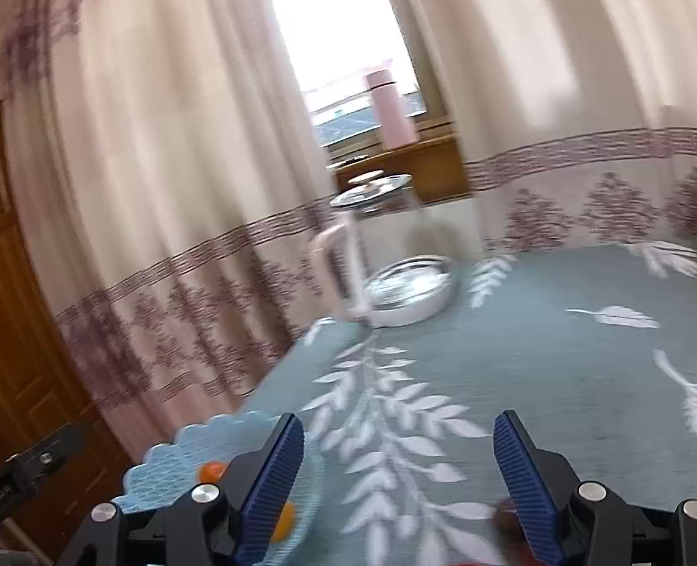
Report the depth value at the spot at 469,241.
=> The camera is 683 mm from the spot at 469,241.
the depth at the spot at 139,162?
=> 802 mm or so.
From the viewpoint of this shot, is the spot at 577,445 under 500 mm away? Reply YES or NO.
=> YES
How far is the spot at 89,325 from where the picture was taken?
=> Maybe 1226 mm.
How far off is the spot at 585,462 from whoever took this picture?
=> The spot at 585,462 sits about 215 mm away.
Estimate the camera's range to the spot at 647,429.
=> Approximately 208 mm.
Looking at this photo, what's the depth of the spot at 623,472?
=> 190 mm, roughly.
